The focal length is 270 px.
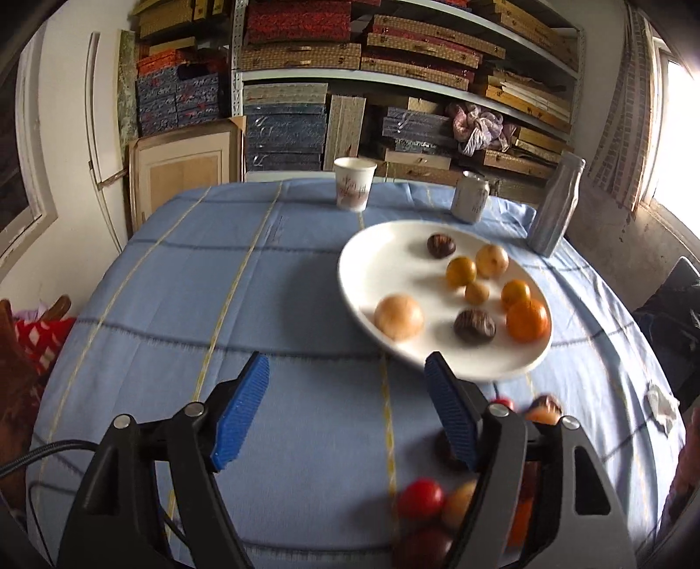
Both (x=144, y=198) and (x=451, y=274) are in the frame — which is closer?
(x=451, y=274)

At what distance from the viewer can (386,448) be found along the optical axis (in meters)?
0.173

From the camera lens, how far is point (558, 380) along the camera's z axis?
0.711 feet

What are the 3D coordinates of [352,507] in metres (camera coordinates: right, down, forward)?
(0.004, 0.147, 0.137)

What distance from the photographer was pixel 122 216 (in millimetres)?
1032

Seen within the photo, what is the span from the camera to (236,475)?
14.5 cm

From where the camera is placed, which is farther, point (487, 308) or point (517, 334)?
point (487, 308)

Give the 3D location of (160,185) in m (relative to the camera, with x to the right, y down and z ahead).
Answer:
(-0.902, -0.502, 1.009)

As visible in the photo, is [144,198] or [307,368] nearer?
[307,368]

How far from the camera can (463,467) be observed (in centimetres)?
15.3

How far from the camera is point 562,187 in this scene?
0.340m

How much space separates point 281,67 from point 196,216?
0.947 meters

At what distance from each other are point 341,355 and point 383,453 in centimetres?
9.6

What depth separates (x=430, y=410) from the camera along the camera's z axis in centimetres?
19.8

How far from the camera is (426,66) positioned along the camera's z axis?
90.6 cm

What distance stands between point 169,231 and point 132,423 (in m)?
0.398

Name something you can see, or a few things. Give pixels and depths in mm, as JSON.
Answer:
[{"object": "grey bottle", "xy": [556, 206], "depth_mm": 364}, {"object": "paper cup", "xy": [355, 184], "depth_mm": 421}, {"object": "white plate", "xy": [381, 258], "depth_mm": 329}]

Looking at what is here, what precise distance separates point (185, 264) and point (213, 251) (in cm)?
4.4
